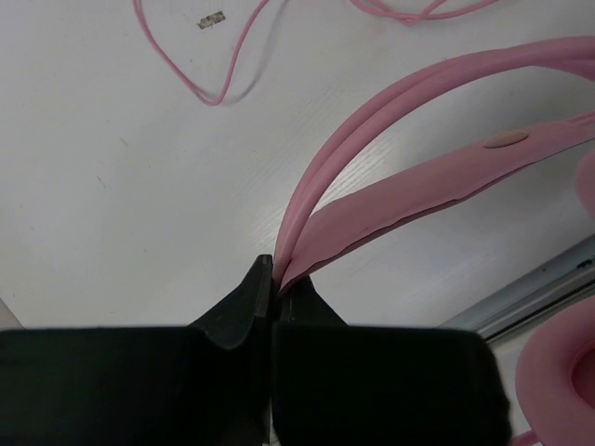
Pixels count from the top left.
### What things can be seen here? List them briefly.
Pink headphones, pink cord, white surface, metal rail, dark gripper

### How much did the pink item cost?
The photo doesn't show its price, so I can't tell.

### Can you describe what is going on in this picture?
A dark gripper at the bottom edge is at the band of a pair of pink headphones, above a scuffed white surface with a thin pink cord on it.

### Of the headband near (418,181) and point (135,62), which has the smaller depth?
The headband near (418,181)

